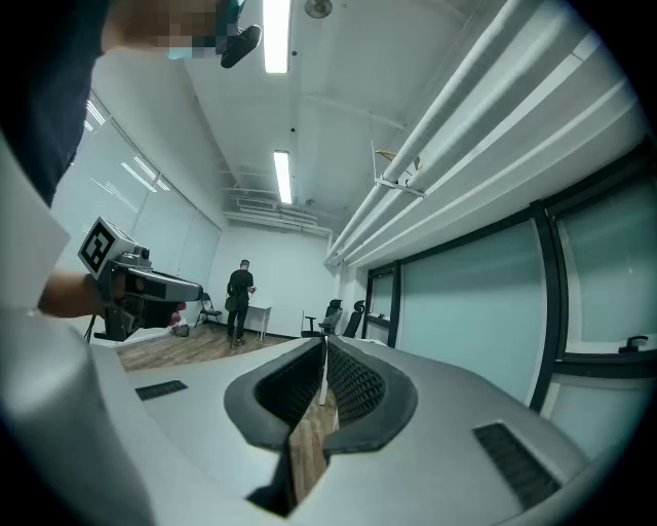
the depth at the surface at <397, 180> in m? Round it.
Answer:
1.0
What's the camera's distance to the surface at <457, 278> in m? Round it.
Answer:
1.2
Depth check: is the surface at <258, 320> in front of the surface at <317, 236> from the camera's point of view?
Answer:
Yes.
